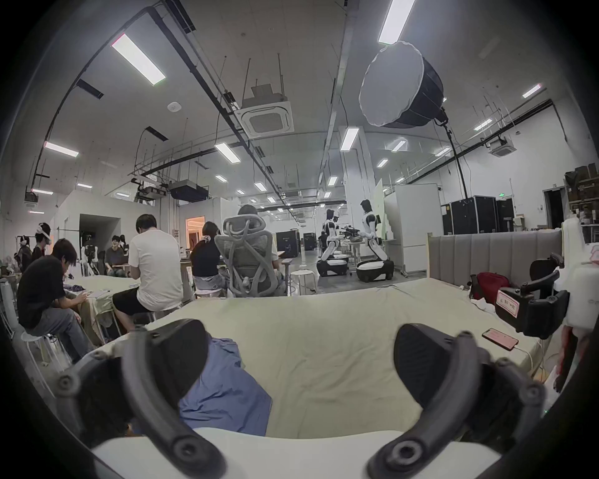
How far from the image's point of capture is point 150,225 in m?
1.18

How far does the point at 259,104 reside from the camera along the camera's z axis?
2.48 metres

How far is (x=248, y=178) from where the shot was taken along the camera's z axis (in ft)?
25.14

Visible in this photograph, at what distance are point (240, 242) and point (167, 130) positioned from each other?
626.1 centimetres

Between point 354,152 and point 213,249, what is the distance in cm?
608.6

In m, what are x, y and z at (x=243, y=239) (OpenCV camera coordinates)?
(-0.433, -0.009, 1.326)

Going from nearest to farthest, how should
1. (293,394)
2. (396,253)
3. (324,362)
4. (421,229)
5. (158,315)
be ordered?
(293,394) → (324,362) → (158,315) → (421,229) → (396,253)

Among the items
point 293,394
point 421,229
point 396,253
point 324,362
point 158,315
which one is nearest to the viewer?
point 293,394

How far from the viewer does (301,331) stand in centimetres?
73.9

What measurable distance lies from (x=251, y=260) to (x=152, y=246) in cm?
83.6

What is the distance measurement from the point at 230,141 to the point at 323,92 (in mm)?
3148

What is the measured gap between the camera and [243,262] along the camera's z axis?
4.721ft

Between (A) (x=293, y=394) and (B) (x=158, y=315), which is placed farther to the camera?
(B) (x=158, y=315)

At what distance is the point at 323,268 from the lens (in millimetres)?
3956

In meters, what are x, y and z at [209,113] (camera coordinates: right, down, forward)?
(-2.750, -3.855, 4.074)

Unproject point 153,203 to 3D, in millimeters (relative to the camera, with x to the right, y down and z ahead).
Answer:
(-6244, -1559, 5835)

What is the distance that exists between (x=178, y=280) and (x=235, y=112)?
9.537 feet

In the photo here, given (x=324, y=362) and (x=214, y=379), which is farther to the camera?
(x=324, y=362)

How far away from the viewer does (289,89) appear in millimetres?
3690

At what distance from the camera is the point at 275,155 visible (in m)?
6.93

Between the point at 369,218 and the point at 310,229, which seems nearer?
the point at 369,218

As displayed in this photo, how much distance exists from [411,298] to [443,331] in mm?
414

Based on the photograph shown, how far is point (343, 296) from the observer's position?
1172mm
